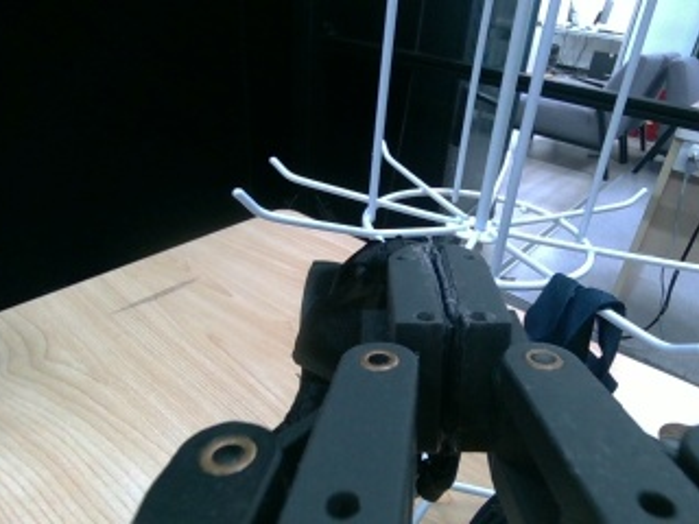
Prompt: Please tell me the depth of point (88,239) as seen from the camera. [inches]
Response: 46 inches

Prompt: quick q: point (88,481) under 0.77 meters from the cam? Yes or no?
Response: yes

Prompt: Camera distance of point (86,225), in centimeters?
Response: 114 centimeters

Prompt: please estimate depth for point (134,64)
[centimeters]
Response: 108 centimeters

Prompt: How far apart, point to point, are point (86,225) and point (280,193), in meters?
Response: 0.56 meters

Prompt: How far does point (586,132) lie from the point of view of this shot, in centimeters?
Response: 281 centimeters

